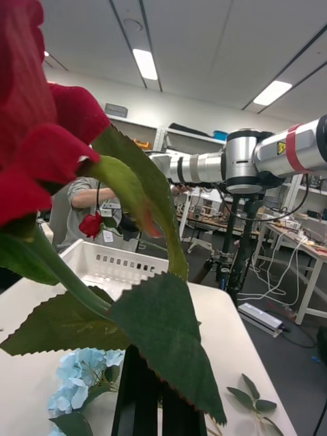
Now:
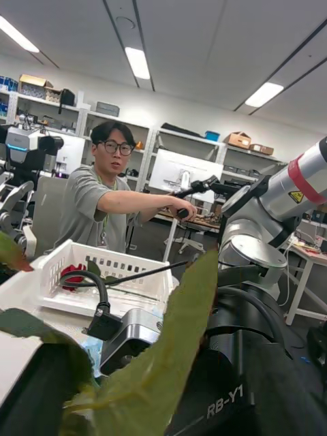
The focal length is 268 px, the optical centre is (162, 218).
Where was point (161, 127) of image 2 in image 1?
[169, 127]
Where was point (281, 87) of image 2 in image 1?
[290, 85]
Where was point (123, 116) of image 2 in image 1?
[131, 117]
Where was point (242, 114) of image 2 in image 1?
[250, 113]
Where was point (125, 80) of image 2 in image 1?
[132, 81]
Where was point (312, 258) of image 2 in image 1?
[322, 257]
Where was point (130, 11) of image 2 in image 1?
[137, 13]
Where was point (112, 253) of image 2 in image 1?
[120, 252]
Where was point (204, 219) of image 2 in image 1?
[213, 219]
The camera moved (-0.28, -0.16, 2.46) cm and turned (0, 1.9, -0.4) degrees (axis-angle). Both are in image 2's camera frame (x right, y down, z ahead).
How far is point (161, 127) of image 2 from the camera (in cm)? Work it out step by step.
Match in image 1: (169, 127)
Lens distortion: small
Corrected for the turn = (169, 127) rotated by (0, -1.9, 0.4) degrees = (161, 127)
Disparity in x = 161 - 161 = 0 px, too small to triangulate
Estimated depth: about 535.7 cm
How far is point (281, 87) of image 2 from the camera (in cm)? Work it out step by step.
Match in image 1: (290, 85)
Lens distortion: small
Corrected for the turn = (290, 85) rotated by (0, -1.9, 0.4) degrees = (280, 88)
Disparity in x = 280 - 281 = -1 px, too small to triangulate
Estimated depth: about 411.7 cm
